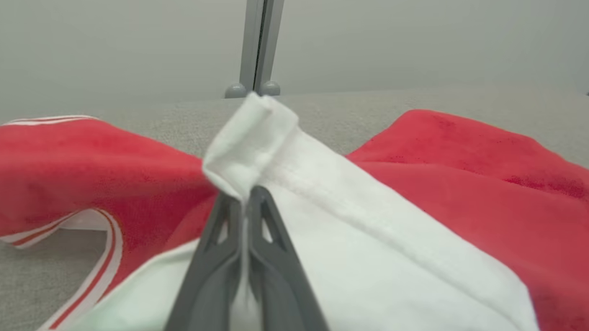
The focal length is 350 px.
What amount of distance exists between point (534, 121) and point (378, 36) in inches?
13.90

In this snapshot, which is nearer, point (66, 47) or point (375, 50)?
point (66, 47)

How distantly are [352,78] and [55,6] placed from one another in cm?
52.4

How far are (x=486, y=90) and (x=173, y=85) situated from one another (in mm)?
462

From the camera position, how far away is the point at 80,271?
159 millimetres

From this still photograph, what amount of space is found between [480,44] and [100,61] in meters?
0.756

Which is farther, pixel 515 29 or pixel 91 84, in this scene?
pixel 515 29

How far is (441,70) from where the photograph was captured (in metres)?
0.805

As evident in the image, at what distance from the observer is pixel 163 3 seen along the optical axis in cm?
50.0

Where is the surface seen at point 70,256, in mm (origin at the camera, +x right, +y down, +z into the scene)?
(-113, 46, 165)

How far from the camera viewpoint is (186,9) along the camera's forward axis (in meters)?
0.519

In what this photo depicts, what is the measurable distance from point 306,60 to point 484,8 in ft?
1.247

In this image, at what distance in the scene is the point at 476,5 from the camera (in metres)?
0.727

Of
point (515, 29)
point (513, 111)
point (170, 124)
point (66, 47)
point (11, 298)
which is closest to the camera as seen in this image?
point (11, 298)

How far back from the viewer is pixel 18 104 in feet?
1.624

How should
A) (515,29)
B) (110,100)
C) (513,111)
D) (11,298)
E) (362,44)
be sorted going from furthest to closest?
1. (515,29)
2. (362,44)
3. (110,100)
4. (513,111)
5. (11,298)

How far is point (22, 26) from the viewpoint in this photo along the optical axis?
0.440 m

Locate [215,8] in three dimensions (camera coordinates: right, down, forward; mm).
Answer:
(-121, -241, 535)

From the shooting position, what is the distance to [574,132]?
0.407 m

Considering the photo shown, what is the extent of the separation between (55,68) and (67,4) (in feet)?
0.321

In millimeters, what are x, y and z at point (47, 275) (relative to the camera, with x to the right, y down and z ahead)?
(-118, 53, 154)

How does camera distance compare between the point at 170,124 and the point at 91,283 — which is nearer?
the point at 91,283

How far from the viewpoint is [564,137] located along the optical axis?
38.7cm
